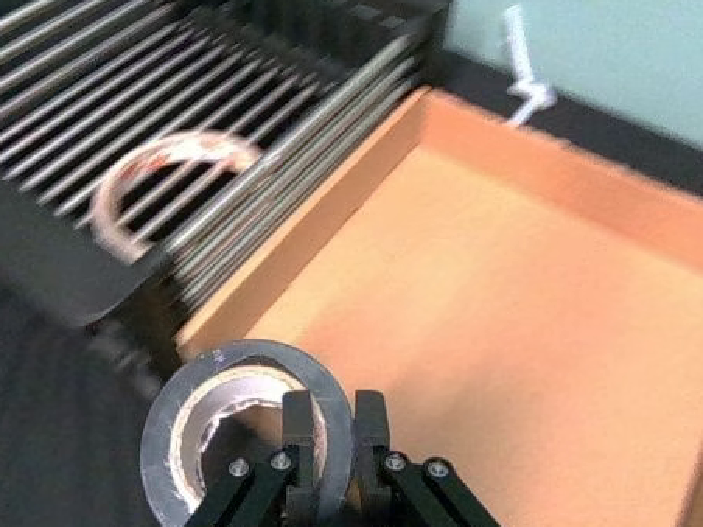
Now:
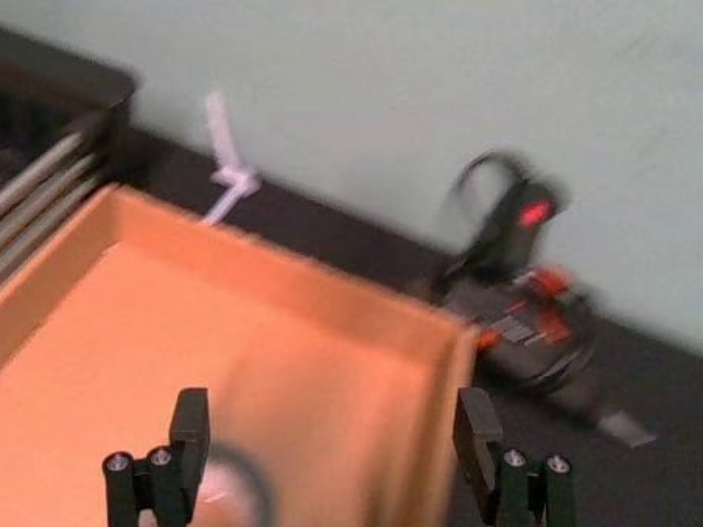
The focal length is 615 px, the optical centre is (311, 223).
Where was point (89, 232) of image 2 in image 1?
[403, 130]
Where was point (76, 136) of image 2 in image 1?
[404, 38]
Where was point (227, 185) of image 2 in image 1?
[524, 98]
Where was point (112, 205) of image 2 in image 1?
[424, 107]
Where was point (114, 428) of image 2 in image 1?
[418, 303]
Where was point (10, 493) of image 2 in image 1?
[341, 340]
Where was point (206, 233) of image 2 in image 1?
[514, 136]
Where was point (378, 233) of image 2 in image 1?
[689, 153]
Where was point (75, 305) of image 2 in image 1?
[386, 196]
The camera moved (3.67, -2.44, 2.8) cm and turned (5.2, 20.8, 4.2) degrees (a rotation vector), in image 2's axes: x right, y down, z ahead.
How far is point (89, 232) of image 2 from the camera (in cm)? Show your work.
In image 1: (403, 130)
Lens distortion: small
Without the rotation = (403, 130) rotated by (-5.2, -20.8, -4.2) degrees = (172, 188)
Disparity in x = 172 − 89 = 83 px
Pixels from centre = 172 − 311 = -139 px
Depth = (focal length × move right − pixels from centre × move ahead) ÷ disparity = (615 × 3.67 − (-139) × 2.8) ÷ 83 = (2257.05 − (-389.2)) ÷ 83 = 2646.25 ÷ 83 = 31.9 cm
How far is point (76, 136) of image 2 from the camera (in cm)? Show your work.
In image 1: (404, 38)
Lens distortion: small
Without the rotation = (404, 38) rotated by (-5.2, -20.8, -4.2) degrees = (167, 98)
Disparity in x = 167 − 76 = 91 px
Pixels from centre = 167 − 311 = -144 px
Depth = (focal length × move right − pixels from centre × move ahead) ÷ disparity = (615 × 3.67 − (-144) × 2.8) ÷ 91 = (2257.05 − (-403.2)) ÷ 91 = 2660.25 ÷ 91 = 29.2 cm
